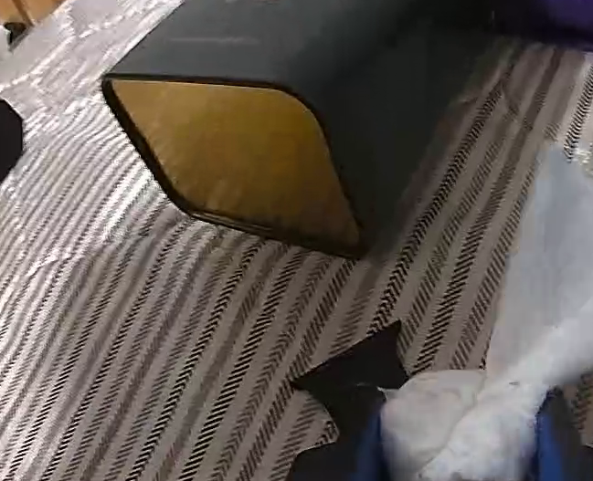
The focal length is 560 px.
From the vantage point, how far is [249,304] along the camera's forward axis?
6.48 inches

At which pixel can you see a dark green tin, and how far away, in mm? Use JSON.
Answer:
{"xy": [310, 50], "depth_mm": 122}

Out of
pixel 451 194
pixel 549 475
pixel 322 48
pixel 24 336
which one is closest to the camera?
pixel 549 475

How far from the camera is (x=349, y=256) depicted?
16.3 cm

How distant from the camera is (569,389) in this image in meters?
0.117

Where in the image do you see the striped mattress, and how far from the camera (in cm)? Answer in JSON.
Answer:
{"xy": [81, 351], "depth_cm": 18.0}

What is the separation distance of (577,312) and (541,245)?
0.064 feet

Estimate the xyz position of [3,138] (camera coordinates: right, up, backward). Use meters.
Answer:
(-0.070, 0.023, -0.117)

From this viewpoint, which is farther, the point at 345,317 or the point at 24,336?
the point at 24,336

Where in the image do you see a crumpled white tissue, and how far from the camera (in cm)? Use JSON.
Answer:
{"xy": [492, 415], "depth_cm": 10.5}

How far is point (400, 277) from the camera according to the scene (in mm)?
153

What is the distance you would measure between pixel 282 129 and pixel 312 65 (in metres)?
0.017

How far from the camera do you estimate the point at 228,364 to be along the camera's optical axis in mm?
156

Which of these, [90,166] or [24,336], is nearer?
[24,336]

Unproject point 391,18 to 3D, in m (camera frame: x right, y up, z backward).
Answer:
(0.022, 0.057, -0.134)

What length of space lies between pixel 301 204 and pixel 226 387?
0.177 ft

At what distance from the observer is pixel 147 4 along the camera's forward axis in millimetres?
350

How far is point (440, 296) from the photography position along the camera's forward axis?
145 millimetres

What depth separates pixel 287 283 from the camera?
6.47 inches

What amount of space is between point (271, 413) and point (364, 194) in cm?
6.1
